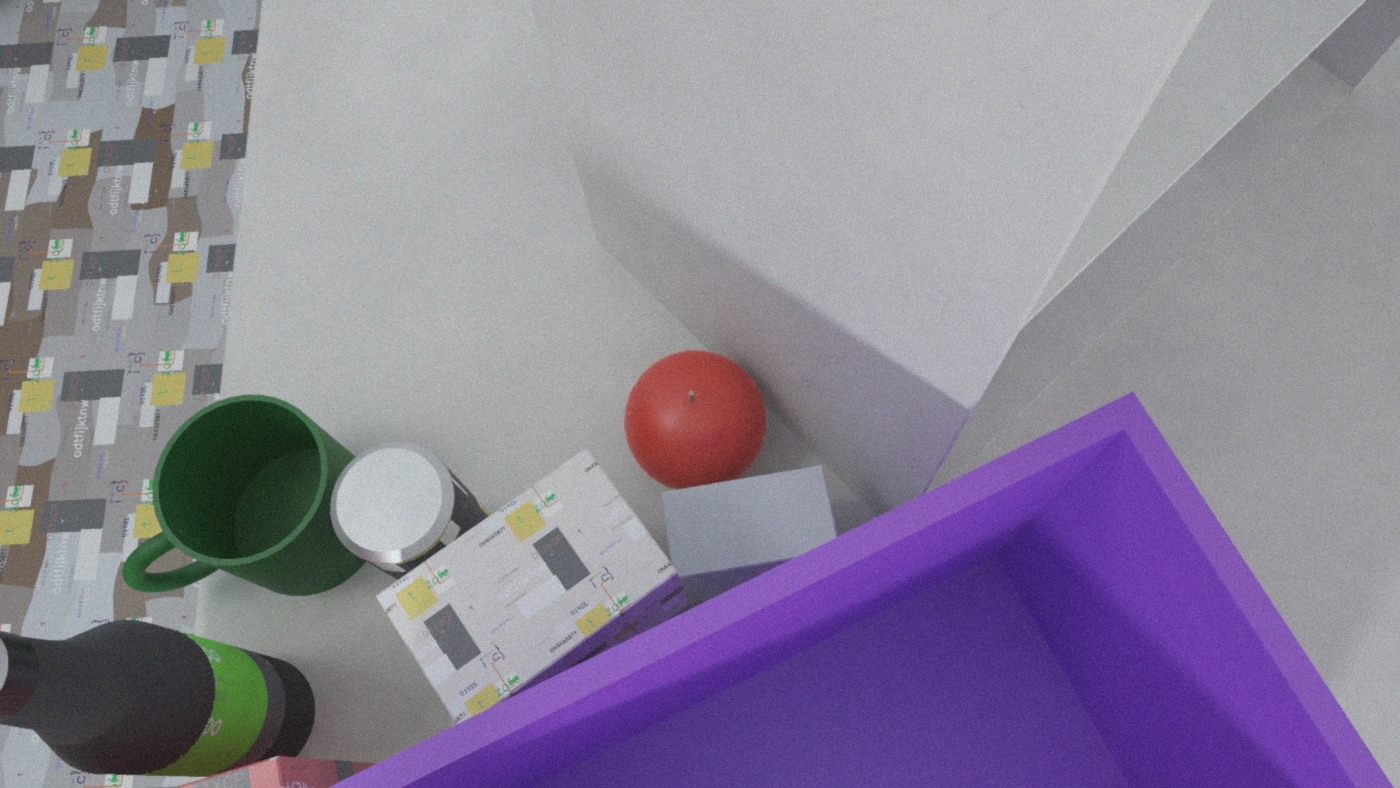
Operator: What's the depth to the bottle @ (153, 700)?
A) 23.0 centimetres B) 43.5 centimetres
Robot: B
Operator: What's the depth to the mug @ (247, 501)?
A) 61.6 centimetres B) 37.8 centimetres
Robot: A
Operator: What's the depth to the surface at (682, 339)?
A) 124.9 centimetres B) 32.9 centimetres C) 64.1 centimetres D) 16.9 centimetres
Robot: C
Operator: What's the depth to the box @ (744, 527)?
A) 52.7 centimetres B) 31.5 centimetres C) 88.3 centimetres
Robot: A
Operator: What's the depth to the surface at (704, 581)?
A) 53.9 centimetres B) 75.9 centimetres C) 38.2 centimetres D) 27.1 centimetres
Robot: A
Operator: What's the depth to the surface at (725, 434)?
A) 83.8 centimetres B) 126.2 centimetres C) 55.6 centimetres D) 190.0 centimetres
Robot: C
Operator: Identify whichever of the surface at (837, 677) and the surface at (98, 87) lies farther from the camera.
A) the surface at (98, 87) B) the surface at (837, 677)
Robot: A
